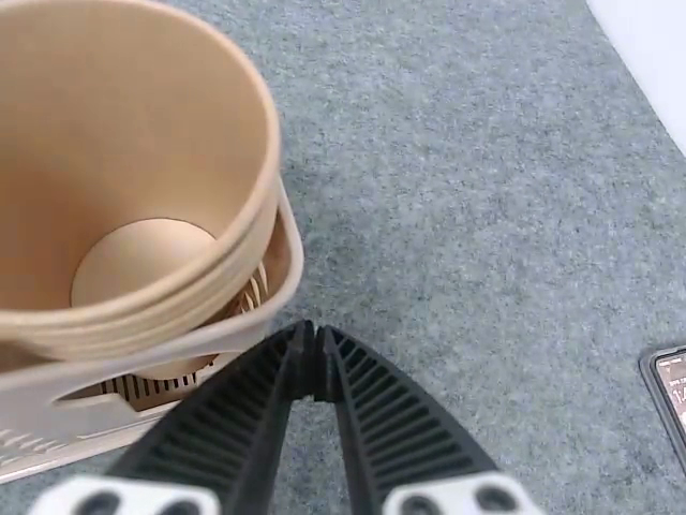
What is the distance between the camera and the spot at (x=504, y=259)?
The scene depth at the spot at (x=504, y=259) is 33.0 centimetres.
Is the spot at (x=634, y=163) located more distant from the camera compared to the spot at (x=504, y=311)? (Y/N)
Y
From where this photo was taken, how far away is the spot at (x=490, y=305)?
In camera coordinates, the spot at (x=490, y=305) has a depth of 31.2 centimetres.
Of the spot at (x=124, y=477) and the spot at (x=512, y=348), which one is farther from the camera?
Of the spot at (x=512, y=348) and the spot at (x=124, y=477), the one sitting further away is the spot at (x=512, y=348).
